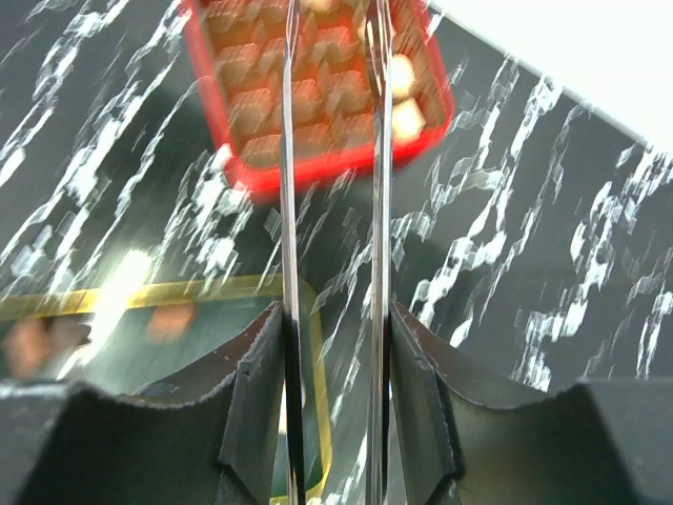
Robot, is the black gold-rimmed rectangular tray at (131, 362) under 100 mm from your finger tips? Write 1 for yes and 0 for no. 0
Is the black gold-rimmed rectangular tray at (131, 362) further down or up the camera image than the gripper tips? Down
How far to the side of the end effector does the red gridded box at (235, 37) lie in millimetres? 89 mm left
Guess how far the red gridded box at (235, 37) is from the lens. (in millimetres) Around 354 mm
